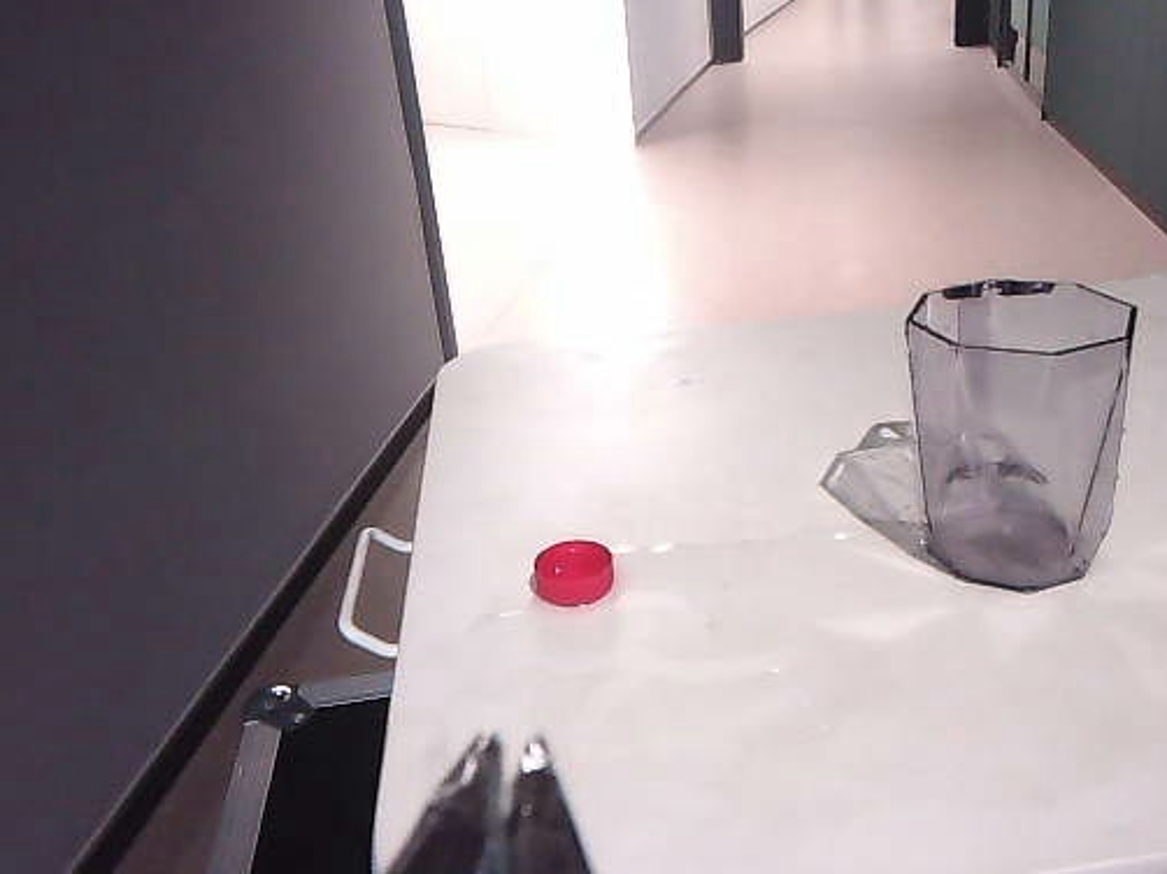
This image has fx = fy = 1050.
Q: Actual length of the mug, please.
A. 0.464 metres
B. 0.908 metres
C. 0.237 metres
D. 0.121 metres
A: D
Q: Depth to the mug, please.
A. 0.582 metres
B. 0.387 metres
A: B
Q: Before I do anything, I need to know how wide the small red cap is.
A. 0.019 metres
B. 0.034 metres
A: B
